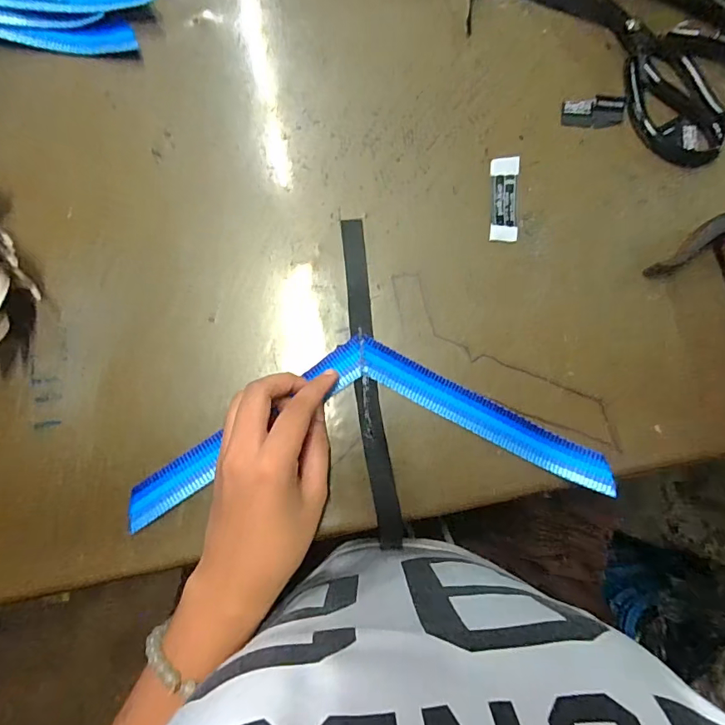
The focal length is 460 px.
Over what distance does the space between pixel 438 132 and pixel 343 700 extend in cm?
35.8

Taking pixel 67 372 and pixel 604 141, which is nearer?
pixel 67 372

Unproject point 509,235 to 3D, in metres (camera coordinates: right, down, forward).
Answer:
(0.107, -0.093, 0.340)

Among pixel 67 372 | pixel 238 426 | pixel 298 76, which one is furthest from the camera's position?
pixel 298 76

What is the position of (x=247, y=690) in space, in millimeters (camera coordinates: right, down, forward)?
(-48, 135, 192)

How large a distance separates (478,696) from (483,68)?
40.7 cm

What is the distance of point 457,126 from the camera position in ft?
1.164

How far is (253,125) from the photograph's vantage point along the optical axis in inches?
13.47

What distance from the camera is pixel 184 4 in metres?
0.352

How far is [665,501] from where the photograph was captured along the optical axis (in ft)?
2.395

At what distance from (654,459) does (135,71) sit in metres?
0.468

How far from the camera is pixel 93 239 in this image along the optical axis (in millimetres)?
322

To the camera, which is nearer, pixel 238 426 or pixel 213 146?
pixel 238 426

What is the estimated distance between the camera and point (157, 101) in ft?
1.128

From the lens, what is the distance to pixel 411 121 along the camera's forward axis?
0.353 meters

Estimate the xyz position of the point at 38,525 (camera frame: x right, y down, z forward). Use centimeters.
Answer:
(-20.8, 10.5, 29.8)

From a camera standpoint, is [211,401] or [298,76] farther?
[298,76]

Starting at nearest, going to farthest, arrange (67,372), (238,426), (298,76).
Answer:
(238,426) → (67,372) → (298,76)

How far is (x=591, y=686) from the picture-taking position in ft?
0.598

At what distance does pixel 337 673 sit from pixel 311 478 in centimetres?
10.4

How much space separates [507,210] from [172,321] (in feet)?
0.834

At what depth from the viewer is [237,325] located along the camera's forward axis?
323 millimetres
